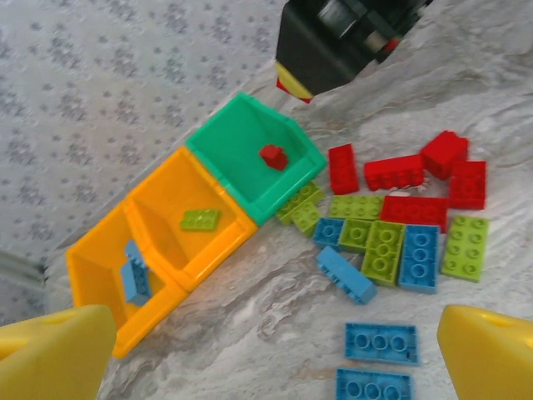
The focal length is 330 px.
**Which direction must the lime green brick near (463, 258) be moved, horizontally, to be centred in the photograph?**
Left

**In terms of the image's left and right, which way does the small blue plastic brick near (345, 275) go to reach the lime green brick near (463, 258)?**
Right

